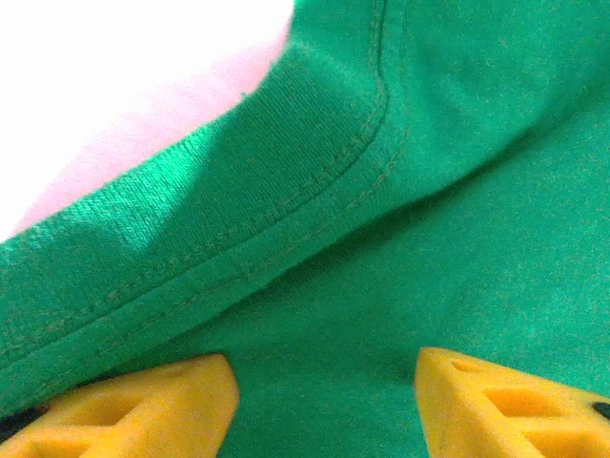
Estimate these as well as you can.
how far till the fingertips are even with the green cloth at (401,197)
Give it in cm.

0.8 cm

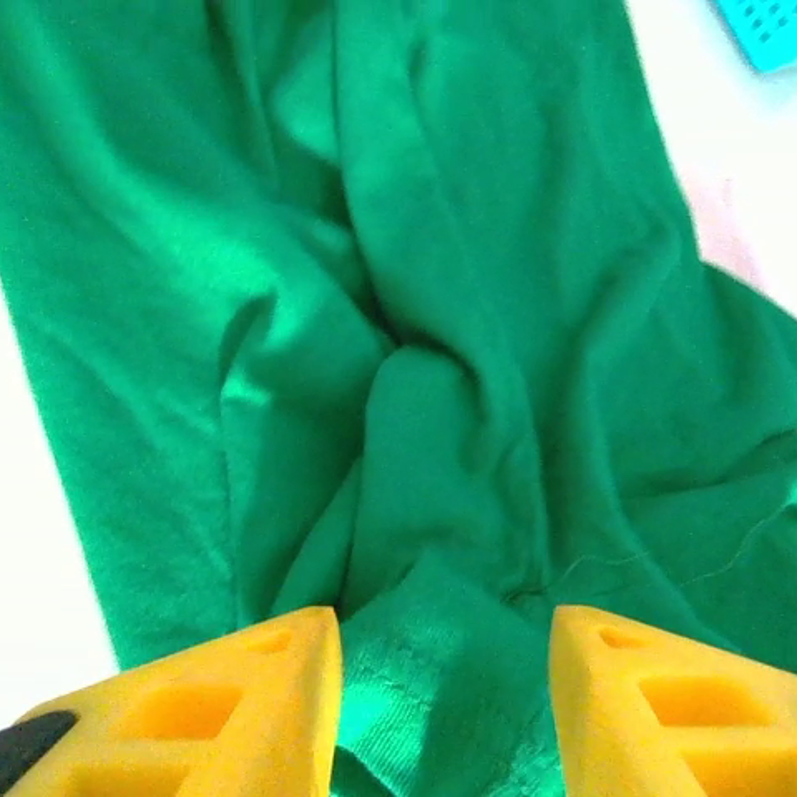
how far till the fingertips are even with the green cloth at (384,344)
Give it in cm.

10.4 cm

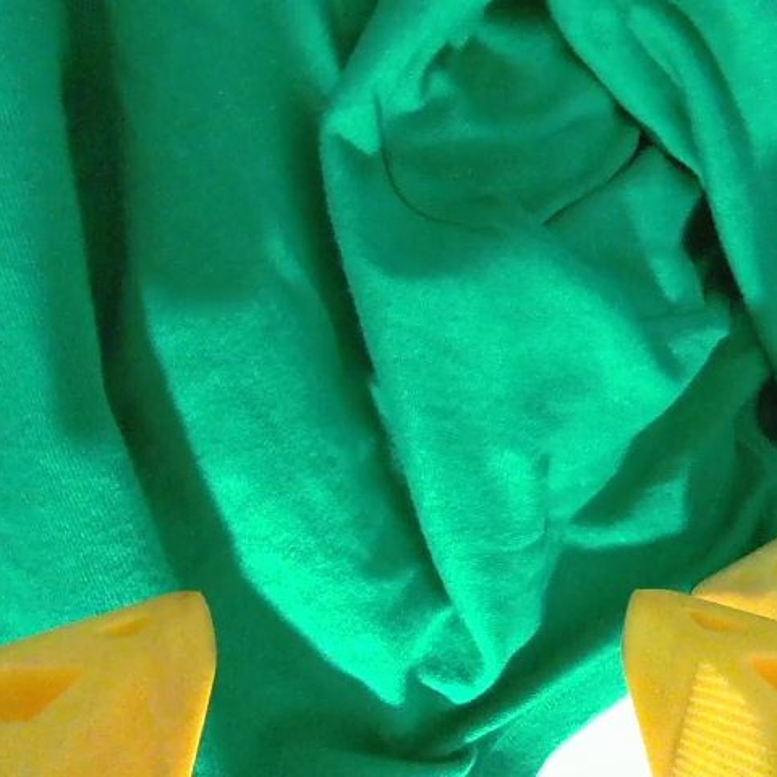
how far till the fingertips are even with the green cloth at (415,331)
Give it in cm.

5.6 cm

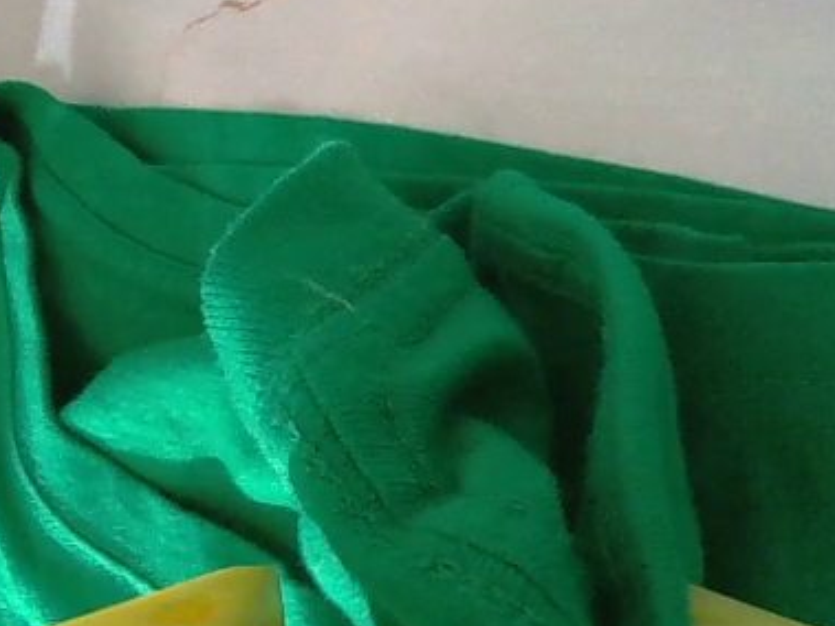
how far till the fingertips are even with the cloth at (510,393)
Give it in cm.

2.0 cm

